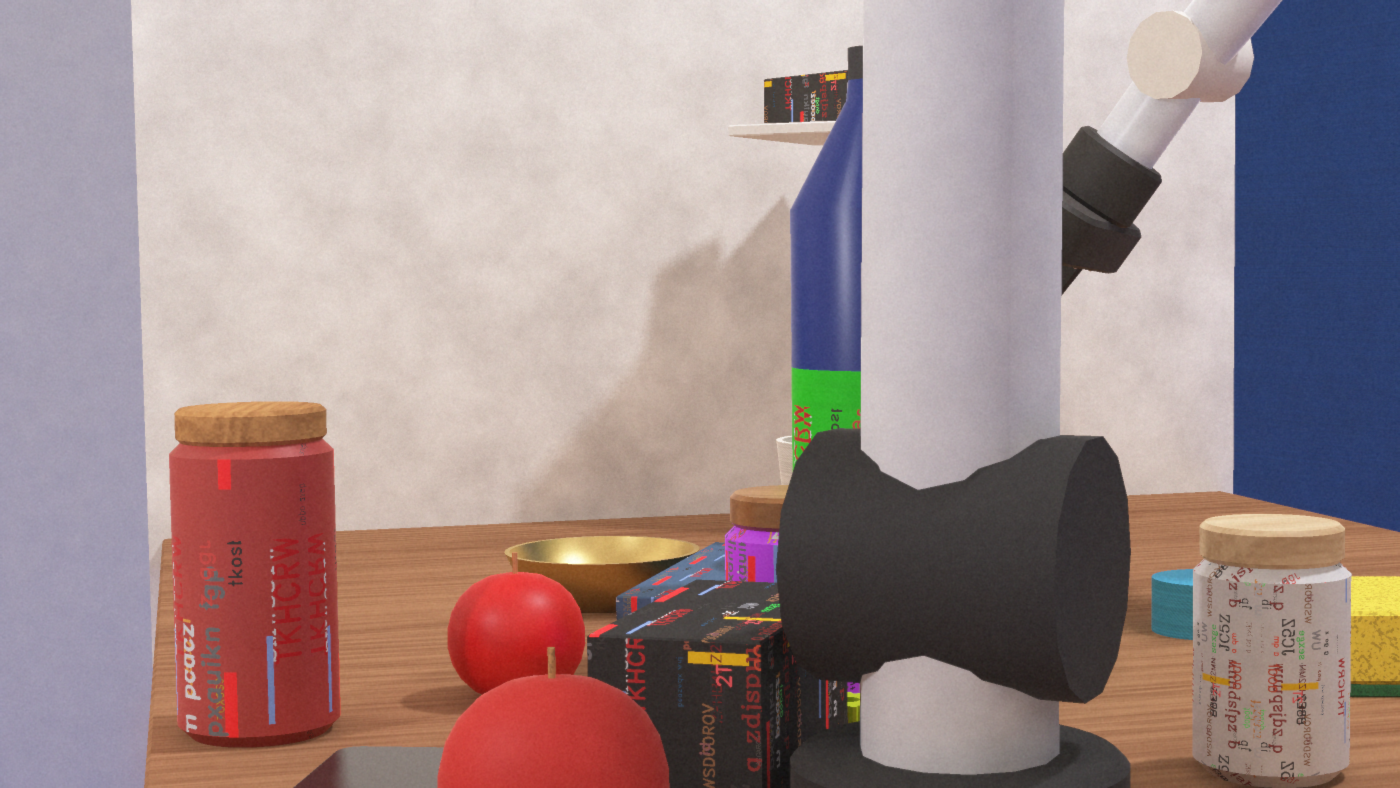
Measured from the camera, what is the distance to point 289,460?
0.897m

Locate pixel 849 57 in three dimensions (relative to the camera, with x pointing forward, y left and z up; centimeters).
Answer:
(101.2, -7.3, 16.4)

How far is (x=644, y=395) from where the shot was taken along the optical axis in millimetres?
1652

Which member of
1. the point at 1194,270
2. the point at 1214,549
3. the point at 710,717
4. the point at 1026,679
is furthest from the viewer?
the point at 1194,270

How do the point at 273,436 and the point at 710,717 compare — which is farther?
the point at 273,436

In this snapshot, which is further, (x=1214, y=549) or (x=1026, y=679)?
(x=1214, y=549)

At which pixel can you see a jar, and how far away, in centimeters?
[1271,650], 80.6 centimeters

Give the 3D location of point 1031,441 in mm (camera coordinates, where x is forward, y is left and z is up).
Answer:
(707, -113, -16)

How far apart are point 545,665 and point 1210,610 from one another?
1.024 feet

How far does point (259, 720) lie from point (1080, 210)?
2.028 feet

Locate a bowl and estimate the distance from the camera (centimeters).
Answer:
[604,578], 119.7 centimeters

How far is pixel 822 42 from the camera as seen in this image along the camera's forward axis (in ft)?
5.473

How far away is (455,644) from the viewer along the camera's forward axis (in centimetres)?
97.4

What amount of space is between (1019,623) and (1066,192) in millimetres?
671

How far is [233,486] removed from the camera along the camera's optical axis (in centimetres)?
89.0

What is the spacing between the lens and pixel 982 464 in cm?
70.0

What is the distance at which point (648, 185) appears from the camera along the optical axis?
1642mm

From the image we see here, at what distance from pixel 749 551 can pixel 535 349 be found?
0.731 metres

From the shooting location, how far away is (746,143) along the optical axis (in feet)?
5.442
